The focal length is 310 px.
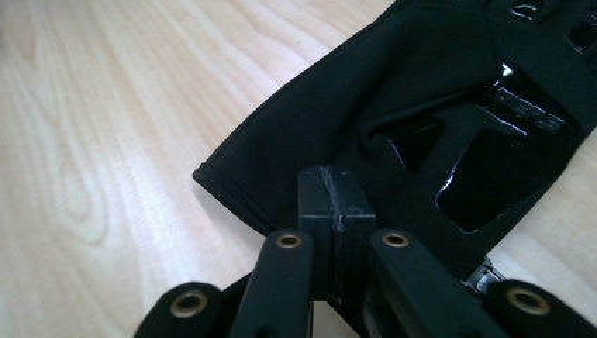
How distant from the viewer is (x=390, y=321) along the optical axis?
2.54 inches

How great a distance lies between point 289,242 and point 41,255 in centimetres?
10.7

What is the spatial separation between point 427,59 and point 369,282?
4.19 inches

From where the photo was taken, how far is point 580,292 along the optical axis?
0.334ft

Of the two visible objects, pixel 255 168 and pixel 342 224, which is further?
pixel 255 168

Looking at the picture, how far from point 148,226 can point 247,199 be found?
0.048 metres

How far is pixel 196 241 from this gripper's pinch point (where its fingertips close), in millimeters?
51

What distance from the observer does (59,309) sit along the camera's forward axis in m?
0.107

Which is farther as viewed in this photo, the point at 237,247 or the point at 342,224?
the point at 237,247

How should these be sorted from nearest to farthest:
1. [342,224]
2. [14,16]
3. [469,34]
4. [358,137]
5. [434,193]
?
[342,224]
[434,193]
[358,137]
[469,34]
[14,16]

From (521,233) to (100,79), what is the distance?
0.637 feet

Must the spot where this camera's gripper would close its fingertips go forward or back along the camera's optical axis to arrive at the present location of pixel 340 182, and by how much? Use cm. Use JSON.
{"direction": "back", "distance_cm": 2.3}

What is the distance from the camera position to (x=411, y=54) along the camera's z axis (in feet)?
0.447

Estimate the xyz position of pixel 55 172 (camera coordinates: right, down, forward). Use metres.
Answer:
(-0.104, 0.002, 0.131)

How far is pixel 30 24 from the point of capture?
17.4 cm

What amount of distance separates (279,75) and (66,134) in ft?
0.333

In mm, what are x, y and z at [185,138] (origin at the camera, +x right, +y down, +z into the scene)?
(-50, -13, 134)

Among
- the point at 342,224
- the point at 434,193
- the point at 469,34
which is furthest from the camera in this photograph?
the point at 469,34

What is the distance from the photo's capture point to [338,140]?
0.119 meters

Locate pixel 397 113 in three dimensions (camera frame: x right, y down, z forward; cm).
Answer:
(3.9, -2.2, 12.0)

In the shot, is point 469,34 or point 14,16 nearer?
point 469,34

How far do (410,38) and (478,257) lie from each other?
0.319 feet

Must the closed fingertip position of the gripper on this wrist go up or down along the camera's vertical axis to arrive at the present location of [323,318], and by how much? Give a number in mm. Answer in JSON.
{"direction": "down", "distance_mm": 36}

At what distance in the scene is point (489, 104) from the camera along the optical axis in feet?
0.393

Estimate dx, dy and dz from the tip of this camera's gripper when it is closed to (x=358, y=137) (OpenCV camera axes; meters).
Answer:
(0.015, -0.019, 0.006)

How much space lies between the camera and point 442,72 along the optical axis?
0.131m

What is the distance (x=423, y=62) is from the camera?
13.5 cm
